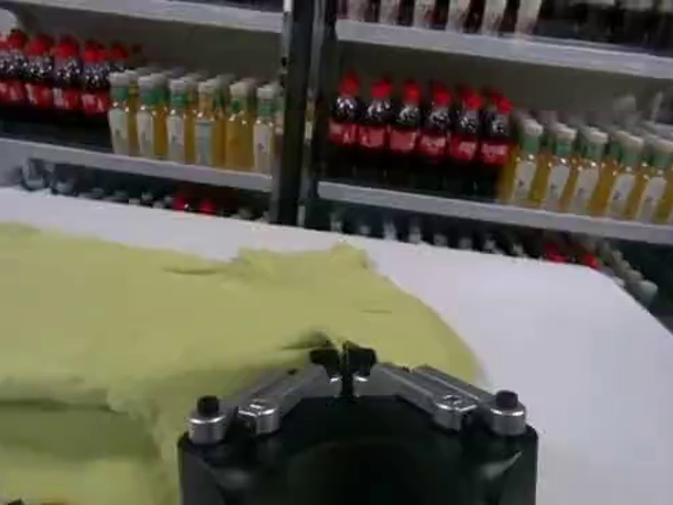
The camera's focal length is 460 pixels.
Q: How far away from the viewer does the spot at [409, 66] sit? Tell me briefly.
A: The camera sees the spot at [409, 66] at a depth of 127.8 cm.
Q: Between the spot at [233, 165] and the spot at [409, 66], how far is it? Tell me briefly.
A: The straight-line distance between the spot at [409, 66] and the spot at [233, 165] is 56.8 cm.
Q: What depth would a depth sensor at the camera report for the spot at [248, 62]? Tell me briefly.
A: Relative to the camera, the spot at [248, 62] sits at a depth of 132.3 cm.
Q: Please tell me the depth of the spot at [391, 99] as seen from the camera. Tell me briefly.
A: The depth of the spot at [391, 99] is 108.0 cm.
